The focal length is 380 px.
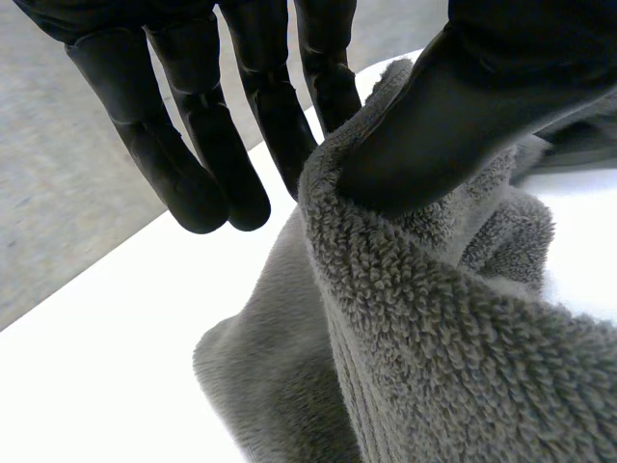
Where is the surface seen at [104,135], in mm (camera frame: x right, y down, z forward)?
(-352, -170, 645)

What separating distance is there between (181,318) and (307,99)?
0.66 metres

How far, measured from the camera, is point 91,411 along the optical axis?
0.31m

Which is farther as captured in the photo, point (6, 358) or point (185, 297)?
point (6, 358)

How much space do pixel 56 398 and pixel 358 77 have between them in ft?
2.91

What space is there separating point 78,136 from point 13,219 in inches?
6.47

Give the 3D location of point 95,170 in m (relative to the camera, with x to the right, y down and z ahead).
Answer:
(-0.366, -0.111, 0.644)

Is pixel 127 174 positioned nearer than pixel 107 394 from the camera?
No

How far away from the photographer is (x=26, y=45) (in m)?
0.57

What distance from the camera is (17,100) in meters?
0.57

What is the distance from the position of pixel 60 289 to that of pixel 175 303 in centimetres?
36.0

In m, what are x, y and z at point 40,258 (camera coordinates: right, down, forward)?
(-0.440, 0.038, 0.614)

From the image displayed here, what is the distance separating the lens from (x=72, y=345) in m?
0.43

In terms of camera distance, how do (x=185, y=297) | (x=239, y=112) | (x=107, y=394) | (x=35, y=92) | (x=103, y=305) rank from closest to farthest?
(x=107, y=394) < (x=185, y=297) < (x=103, y=305) < (x=35, y=92) < (x=239, y=112)

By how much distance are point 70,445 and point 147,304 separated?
158 mm

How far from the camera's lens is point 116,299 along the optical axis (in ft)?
1.57

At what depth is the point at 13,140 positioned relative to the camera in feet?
1.89

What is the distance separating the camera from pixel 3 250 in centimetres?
58.5

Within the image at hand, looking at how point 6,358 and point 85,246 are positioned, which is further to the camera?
point 85,246

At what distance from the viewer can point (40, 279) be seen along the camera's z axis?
0.62 meters

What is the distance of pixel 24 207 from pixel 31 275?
11.0 centimetres

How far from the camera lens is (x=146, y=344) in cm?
35.6

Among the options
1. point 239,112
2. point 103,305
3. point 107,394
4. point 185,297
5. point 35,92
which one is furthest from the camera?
point 239,112
